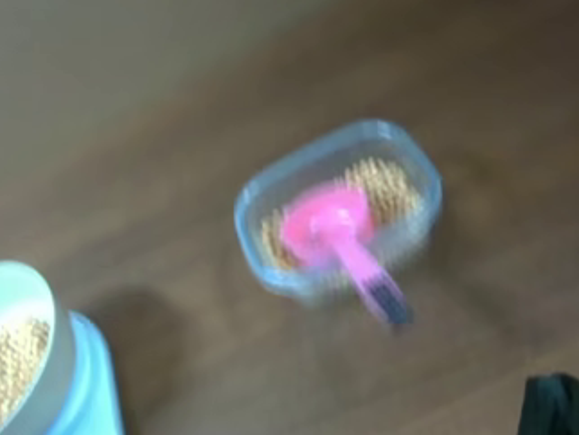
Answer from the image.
left or right from the jaws to the tub at pixel 407,160 = Right
the scoop at pixel 326,220 forward distance from tips along the gripper's axis = 337 millimetres
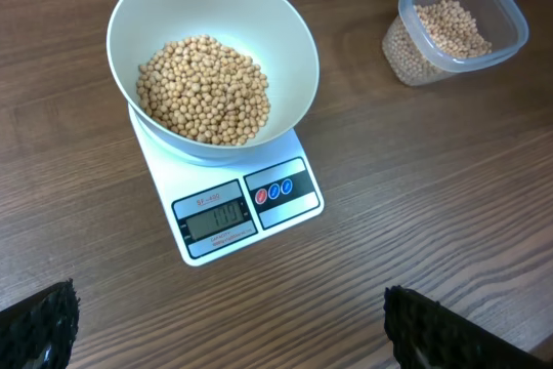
left or right from the jaws to the bowl at pixel 300,51 = Right
the bowl at pixel 300,51 forward distance from tips along the gripper's axis = 245 millimetres
